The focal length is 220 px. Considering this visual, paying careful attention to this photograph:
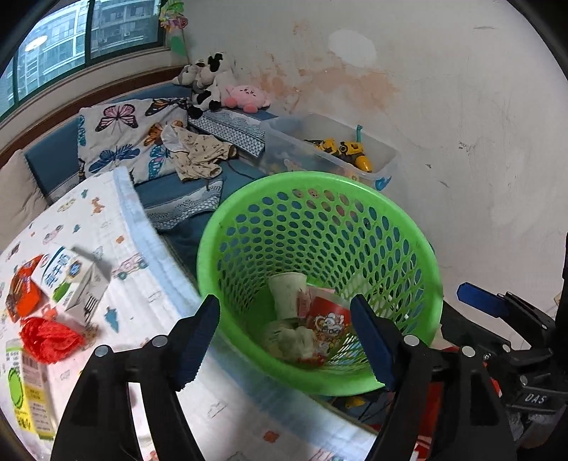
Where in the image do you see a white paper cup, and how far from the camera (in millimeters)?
[286, 294], 381 millimeters

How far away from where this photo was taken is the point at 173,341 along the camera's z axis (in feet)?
0.240

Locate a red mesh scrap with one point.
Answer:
(48, 339)

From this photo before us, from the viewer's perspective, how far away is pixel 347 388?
0.135 meters

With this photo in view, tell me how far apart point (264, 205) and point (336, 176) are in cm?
11.1

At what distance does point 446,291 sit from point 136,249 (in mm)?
1126

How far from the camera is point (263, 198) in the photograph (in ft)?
0.906

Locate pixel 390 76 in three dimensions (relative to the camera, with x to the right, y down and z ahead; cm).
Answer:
(37.3, -57.7, 53.0)

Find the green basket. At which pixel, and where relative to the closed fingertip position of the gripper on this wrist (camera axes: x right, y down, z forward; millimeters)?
(422, 248), offset (178, -25, 107)

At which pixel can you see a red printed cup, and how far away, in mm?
(328, 319), 315 mm

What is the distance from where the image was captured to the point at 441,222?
69.3 centimetres

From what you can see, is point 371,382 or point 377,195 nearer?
point 371,382

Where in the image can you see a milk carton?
(76,280)

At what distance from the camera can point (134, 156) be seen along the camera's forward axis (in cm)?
74.3

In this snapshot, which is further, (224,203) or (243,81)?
(243,81)

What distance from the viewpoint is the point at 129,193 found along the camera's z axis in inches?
11.59

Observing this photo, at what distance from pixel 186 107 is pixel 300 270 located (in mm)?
1042

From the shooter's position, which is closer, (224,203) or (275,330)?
(224,203)

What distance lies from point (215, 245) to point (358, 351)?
0.766ft

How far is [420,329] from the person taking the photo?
178 mm

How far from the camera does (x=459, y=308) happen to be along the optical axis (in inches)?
30.76

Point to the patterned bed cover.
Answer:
[142,284]

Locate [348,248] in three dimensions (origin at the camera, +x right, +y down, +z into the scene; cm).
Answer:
(10.9, 1.2, 35.8)
